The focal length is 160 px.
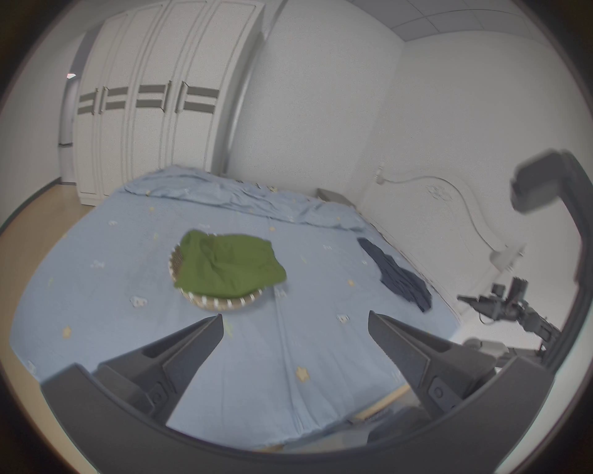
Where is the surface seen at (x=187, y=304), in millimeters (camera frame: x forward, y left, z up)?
(348, 283, -174)

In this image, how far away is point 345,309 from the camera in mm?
519

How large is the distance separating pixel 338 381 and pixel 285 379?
0.439ft

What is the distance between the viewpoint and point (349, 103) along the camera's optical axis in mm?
1473

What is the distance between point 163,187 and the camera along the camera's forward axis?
71.4 centimetres

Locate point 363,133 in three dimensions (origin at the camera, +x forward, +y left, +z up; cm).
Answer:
(172.1, -85.0, 131.8)

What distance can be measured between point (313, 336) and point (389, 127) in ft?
6.710

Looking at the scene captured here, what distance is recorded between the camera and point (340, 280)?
64.2 cm

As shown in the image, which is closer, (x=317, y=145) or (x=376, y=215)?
(x=376, y=215)

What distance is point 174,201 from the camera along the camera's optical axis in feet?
2.323

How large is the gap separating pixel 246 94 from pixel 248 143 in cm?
52.7

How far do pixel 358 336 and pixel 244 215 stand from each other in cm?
74.9

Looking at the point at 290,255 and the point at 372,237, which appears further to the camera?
the point at 372,237

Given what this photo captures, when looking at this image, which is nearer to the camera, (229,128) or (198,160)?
(198,160)

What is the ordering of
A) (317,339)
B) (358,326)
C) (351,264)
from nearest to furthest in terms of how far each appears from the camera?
(317,339) → (358,326) → (351,264)

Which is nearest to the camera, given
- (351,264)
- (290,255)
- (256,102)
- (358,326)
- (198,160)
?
(358,326)

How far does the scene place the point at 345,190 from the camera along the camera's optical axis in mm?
2110

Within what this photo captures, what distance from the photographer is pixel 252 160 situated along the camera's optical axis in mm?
1652

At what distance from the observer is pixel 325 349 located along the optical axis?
1.226 feet

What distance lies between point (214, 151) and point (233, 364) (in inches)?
55.83

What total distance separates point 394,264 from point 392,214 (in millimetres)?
618

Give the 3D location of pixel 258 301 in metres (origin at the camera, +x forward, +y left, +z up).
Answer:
(0.441, 0.110, -0.186)

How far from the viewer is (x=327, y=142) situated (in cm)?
171.4
